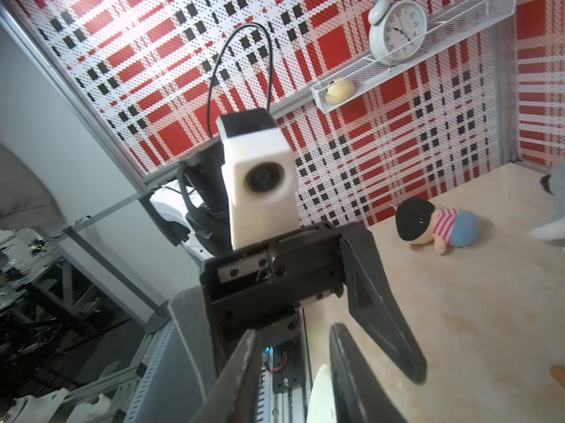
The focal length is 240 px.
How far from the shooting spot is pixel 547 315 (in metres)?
0.371

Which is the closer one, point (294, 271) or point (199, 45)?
point (294, 271)

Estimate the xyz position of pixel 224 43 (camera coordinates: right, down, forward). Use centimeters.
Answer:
(-14.0, -38.1, 58.0)

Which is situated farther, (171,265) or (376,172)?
(171,265)

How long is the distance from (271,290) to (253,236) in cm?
3.8

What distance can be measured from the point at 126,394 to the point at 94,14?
904mm

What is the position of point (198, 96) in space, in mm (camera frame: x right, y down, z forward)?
(-218, -283, 631)

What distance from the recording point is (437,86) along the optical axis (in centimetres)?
62.7

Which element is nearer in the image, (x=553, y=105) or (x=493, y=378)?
(x=493, y=378)

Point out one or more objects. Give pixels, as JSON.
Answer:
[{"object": "skimmer", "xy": [320, 395]}]

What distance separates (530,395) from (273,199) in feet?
1.538

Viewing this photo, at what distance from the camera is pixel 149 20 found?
0.559 meters

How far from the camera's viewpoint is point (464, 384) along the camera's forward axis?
0.360 metres

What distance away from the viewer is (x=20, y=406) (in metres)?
0.663

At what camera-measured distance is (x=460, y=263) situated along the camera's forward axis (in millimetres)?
511

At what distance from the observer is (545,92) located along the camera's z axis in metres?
0.550

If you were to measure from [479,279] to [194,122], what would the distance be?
76.1cm

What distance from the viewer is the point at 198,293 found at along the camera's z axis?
5.45 inches
